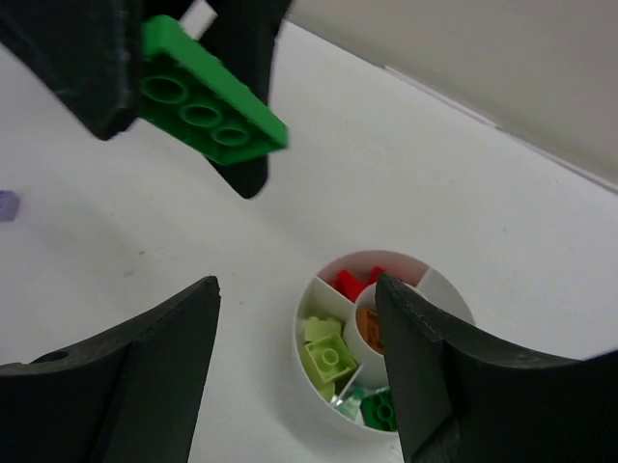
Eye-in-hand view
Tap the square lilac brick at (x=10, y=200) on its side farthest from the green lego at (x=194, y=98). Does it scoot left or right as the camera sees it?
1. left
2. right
2. right
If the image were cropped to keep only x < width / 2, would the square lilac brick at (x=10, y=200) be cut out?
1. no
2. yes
1. no
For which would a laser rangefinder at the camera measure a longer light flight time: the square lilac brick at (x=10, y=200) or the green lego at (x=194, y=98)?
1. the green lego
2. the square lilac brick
2. the square lilac brick
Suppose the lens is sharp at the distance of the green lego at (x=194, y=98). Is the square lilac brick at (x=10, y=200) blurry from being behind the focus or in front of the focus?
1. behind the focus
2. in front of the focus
1. behind the focus
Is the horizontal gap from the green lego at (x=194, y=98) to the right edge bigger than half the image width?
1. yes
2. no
1. yes
